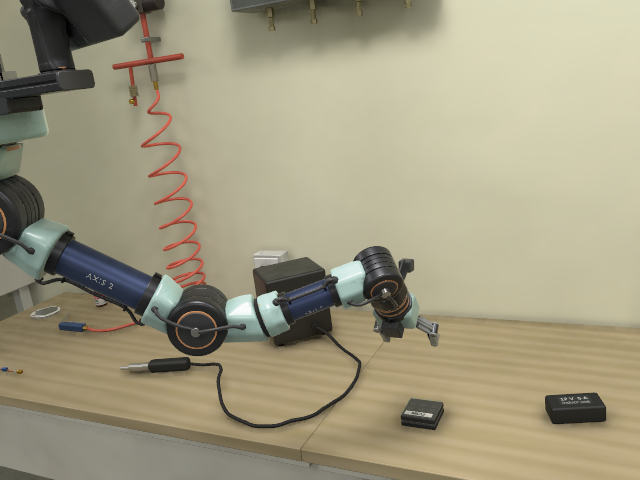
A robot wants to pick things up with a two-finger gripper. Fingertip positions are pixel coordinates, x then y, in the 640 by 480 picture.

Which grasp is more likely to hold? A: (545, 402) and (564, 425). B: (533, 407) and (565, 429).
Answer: A

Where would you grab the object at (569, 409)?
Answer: [[543, 404], [576, 424]]

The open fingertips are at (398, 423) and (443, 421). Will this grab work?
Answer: Yes

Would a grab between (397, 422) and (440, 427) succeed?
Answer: Yes

